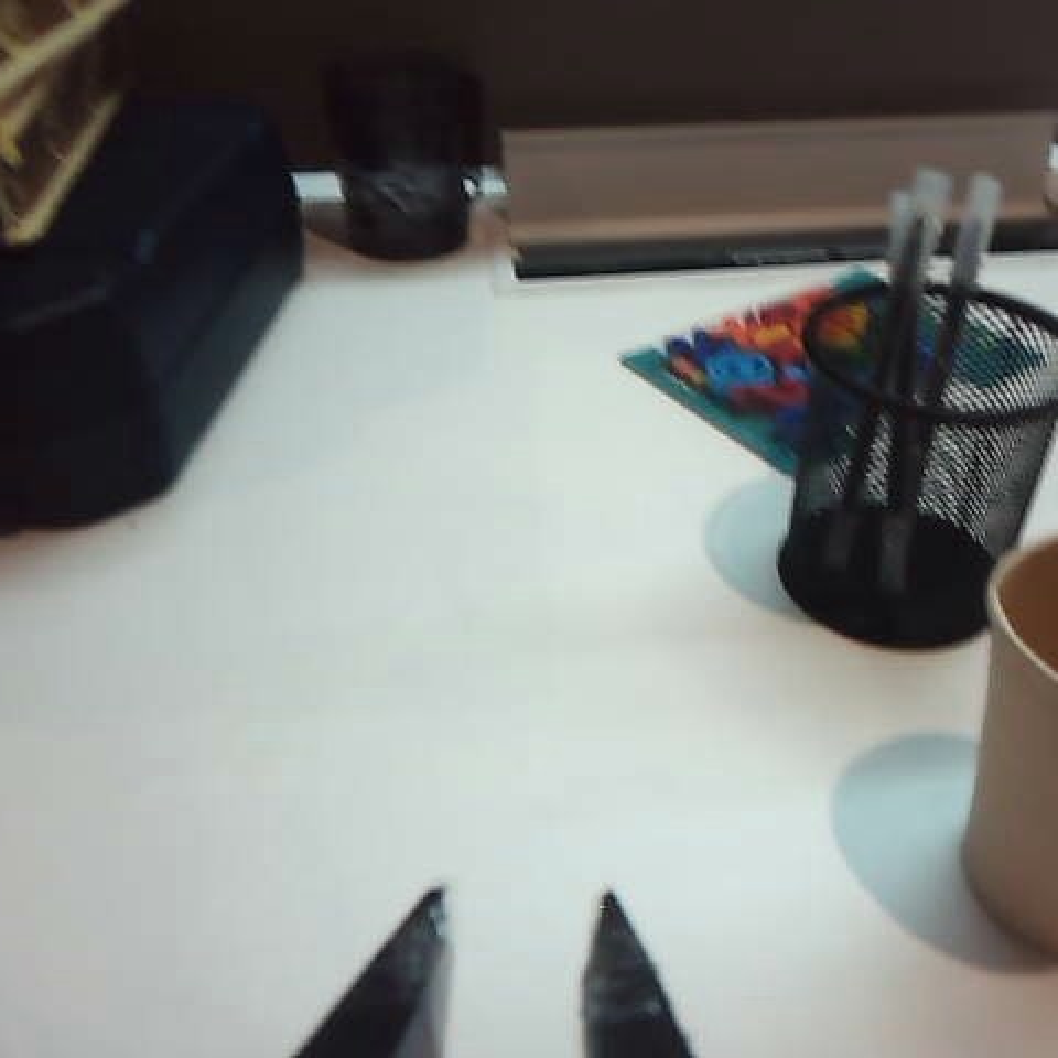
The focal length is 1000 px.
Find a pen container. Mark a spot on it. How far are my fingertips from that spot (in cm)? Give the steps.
Where the fingertips would meet: pixel (520, 932), depth: about 9.5 cm
Pen container: pixel (924, 441), depth: about 29.8 cm
Forward = object depth - fingertip depth = 29.8 - 9.5 = 20.3 cm
Right of the fingertips: about 10.0 cm
Down from the fingertips: about -6.5 cm
Total distance = sqrt(forward^2 + right^2 + down^2) = sqrt(20.3^2 + 10.0^2 + (-6.5)^2) = 23.5 cm
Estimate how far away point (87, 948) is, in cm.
26.1
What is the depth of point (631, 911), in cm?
27.0
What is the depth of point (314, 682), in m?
0.335
